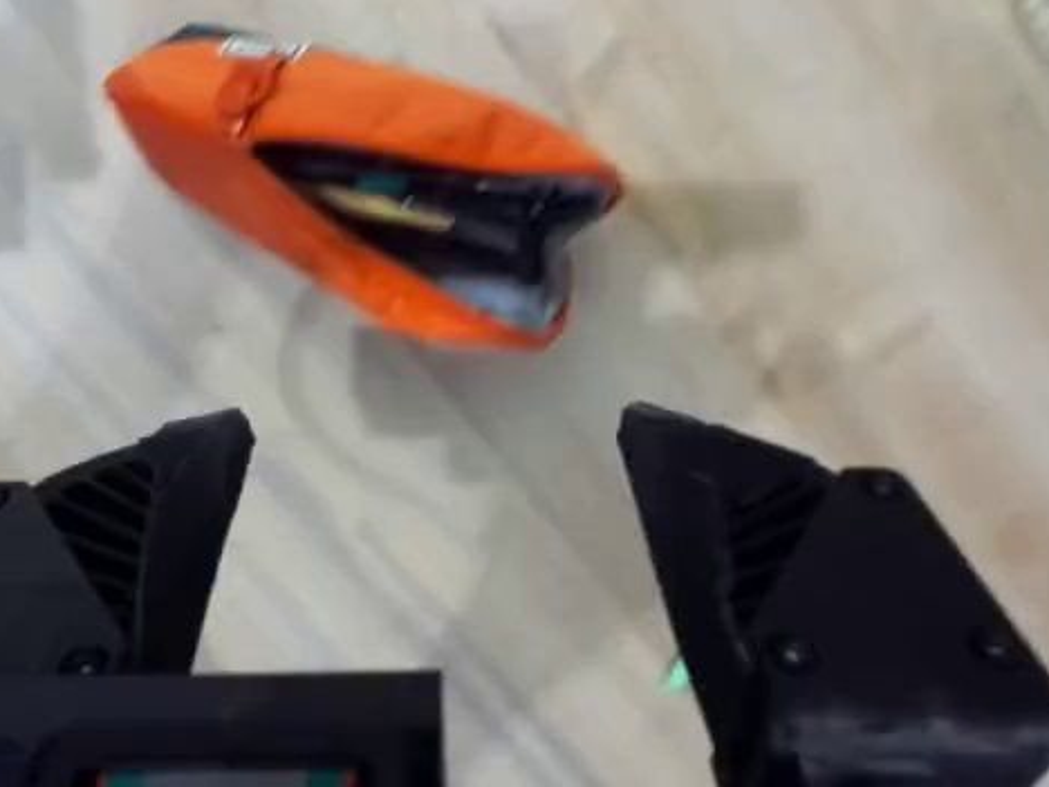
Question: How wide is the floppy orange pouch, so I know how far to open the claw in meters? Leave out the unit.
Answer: 0.096

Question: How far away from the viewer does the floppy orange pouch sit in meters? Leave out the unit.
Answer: 0.385

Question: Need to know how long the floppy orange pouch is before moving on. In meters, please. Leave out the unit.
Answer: 0.225

